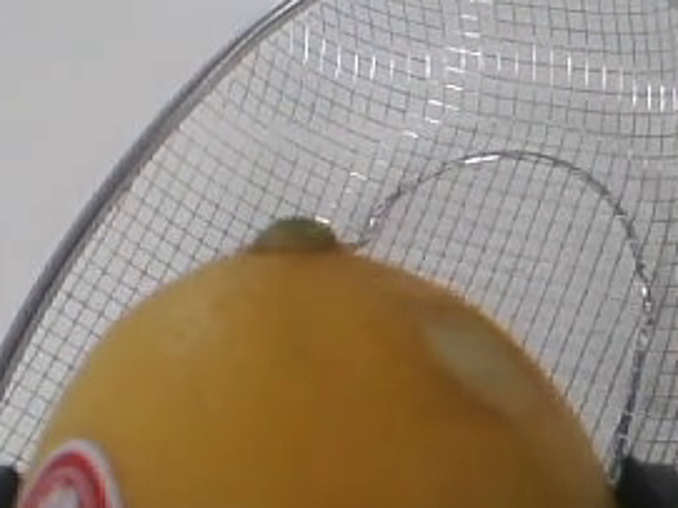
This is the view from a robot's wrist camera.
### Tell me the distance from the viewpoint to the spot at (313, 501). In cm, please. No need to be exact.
The depth is 9 cm.

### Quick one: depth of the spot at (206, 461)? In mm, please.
About 94 mm.

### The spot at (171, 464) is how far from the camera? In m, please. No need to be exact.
Maybe 0.09 m.

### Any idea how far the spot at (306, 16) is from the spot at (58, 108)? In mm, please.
approx 173 mm

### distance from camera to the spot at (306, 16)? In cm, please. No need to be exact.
Estimated at 40 cm.

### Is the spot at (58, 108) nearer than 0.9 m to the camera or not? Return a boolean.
True

